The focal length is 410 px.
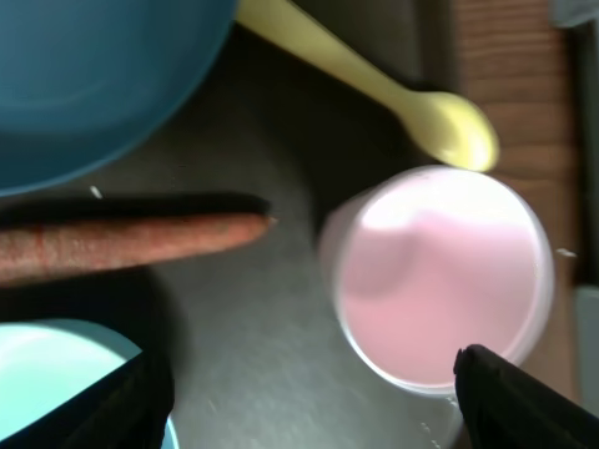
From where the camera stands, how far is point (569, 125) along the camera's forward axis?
231 mm

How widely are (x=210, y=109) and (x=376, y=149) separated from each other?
0.087 metres

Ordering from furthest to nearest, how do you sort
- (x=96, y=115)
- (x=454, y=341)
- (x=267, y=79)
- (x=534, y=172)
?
(x=534, y=172) → (x=267, y=79) → (x=96, y=115) → (x=454, y=341)

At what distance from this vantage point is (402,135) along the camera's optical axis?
214 millimetres

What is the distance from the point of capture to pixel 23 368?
18.7 centimetres

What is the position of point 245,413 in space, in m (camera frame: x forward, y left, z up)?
(0.210, 0.028, -0.098)

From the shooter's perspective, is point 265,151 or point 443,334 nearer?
point 443,334

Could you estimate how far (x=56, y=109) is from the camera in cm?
18.3

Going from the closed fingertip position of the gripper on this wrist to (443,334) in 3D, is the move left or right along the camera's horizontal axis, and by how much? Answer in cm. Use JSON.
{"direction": "right", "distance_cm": 5.1}

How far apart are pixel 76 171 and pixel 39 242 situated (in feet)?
0.145

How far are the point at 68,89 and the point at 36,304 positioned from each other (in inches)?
3.97

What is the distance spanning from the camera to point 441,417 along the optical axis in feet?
0.745

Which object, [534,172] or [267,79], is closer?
[267,79]

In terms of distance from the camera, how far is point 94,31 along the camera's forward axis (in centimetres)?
18.5

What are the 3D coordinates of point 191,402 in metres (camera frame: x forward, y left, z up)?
(0.206, 0.054, -0.090)

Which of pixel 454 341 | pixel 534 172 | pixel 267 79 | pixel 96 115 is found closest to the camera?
pixel 454 341

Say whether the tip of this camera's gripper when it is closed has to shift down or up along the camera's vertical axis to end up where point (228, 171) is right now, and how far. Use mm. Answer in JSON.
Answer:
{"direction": "up", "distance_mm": 60}

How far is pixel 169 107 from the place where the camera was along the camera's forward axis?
15.2 cm

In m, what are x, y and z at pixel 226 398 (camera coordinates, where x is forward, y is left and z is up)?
(0.209, 0.037, -0.089)

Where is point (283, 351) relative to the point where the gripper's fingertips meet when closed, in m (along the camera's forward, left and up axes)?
(0.116, 0.010, -0.032)

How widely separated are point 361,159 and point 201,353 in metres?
0.129

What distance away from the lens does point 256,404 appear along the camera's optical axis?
0.692ft

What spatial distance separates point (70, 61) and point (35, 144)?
0.138 feet

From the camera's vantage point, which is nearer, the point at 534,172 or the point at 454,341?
the point at 454,341

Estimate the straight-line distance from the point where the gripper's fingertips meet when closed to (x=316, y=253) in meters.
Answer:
0.117

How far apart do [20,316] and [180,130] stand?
11.5cm

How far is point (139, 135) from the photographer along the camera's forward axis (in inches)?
5.80
